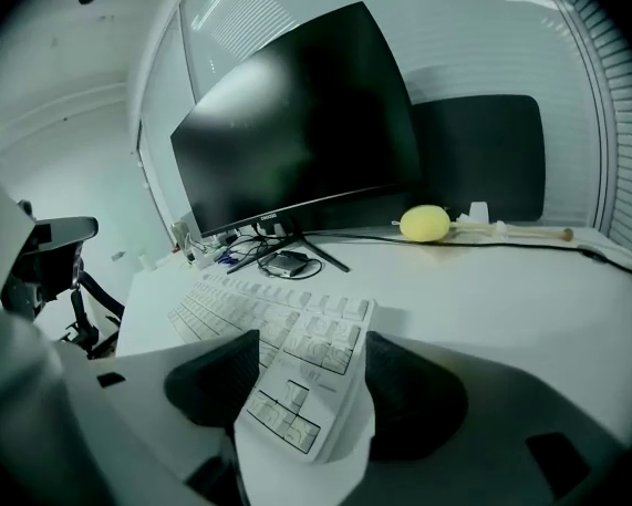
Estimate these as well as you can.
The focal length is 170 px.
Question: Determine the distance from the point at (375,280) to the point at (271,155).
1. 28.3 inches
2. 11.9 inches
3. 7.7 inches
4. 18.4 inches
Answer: 2

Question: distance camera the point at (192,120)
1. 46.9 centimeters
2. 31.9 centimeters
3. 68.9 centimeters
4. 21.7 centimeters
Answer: 2

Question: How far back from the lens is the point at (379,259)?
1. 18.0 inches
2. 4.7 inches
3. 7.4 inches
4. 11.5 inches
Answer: 4

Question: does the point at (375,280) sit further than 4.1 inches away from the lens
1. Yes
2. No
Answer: 1

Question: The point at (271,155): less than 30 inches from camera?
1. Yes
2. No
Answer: 1

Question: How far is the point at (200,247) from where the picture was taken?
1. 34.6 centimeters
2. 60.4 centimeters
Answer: 2

